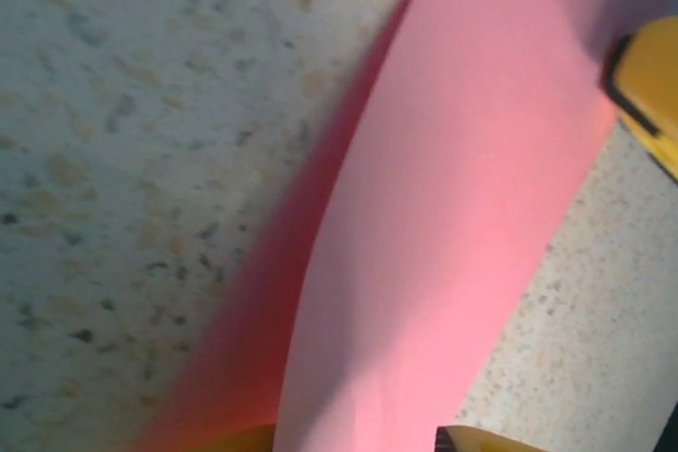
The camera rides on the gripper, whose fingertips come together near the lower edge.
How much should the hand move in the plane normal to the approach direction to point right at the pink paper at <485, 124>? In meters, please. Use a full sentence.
To center the pink paper at <485, 124> on the tool axis, the gripper moves 0.026 meters to the right and 0.049 meters up.
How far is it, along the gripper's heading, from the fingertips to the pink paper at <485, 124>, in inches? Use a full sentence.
In the gripper's forward direction, the gap from the tips to the pink paper at <485, 124> measures 1.9 inches.
